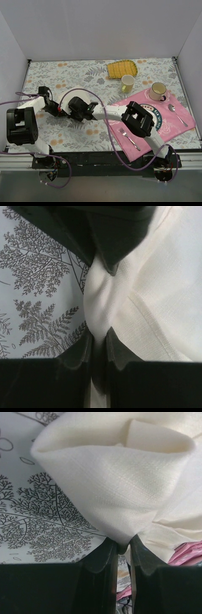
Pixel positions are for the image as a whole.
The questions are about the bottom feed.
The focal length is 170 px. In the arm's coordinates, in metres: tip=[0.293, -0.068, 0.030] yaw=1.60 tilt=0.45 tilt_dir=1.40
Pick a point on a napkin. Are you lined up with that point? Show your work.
Napkin: at (133, 475)
Spot straight below the gripper: (117, 521)
Error right in the picture ≈ 0.005 m
Error up in the picture ≈ 0.071 m
Picture right, in the arm's axes = (cos(yaw), sin(yaw)) = (cos(1.60), sin(1.60)) = (-0.029, 1.000)
Picture up, in the arm's axes = (-sin(yaw), cos(yaw)) = (-1.000, -0.029)
Move = error right × picture right + error up × picture up = 0.005 × (-0.029, 1.000) + 0.071 × (-1.000, -0.029) = (-0.071, 0.003) m
New position = tip + move = (0.293, -0.068) + (-0.071, 0.003) = (0.222, -0.065) m
Length of the move = √((-0.071)² + 0.003²) = 0.071 m
Lined up (within 0.02 m)? 0.071 ≥ 0.02, so no
